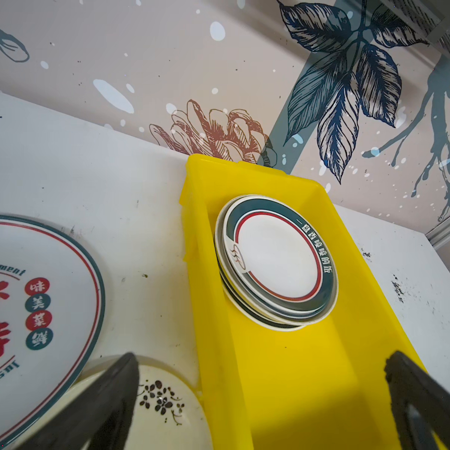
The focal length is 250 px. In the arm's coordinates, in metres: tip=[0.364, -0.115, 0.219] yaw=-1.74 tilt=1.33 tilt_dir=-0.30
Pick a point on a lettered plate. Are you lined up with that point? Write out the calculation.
Lettered plate: at (4, 297)
Spot straight below the gripper: below the picture
Offset right in the picture ≈ -0.162 m
Offset up in the picture ≈ 0.096 m
Picture right, in the arm's axes = (cos(yaw), sin(yaw)) = (cos(-1.74), sin(-1.74)) = (-0.168, -0.986)
Picture up, in the arm's axes = (-sin(yaw), cos(yaw)) = (0.986, -0.168)
Move = offset right × picture right + offset up × picture up = -0.162 × (-0.168, -0.986) + 0.096 × (0.986, -0.168) = (0.122, 0.144) m
New position = tip + move = (0.364, -0.115) + (0.122, 0.144) = (0.486, 0.029) m
Distance to move = √(0.122² + 0.144²) = 0.189 m
Lined up (within 0.02 m)? 0.189 ≥ 0.02, so no
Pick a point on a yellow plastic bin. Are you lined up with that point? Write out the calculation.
Yellow plastic bin: at (296, 389)
Spot straight below the gripper: below the picture
Offset right in the picture ≈ 0.152 m
Offset up in the picture ≈ 0.060 m
Picture right, in the arm's axes = (cos(yaw), sin(yaw)) = (cos(-1.74), sin(-1.74)) = (-0.168, -0.986)
Picture up, in the arm's axes = (-sin(yaw), cos(yaw)) = (0.986, -0.168)
Move = offset right × picture right + offset up × picture up = 0.152 × (-0.168, -0.986) + 0.060 × (0.986, -0.168) = (0.034, -0.160) m
New position = tip + move = (0.364, -0.115) + (0.034, -0.160) = (0.398, -0.275) m
Distance to move = √(0.034² + (-0.160)²) = 0.164 m
Lined up (within 0.02 m)? 0.164 ≥ 0.02, so no
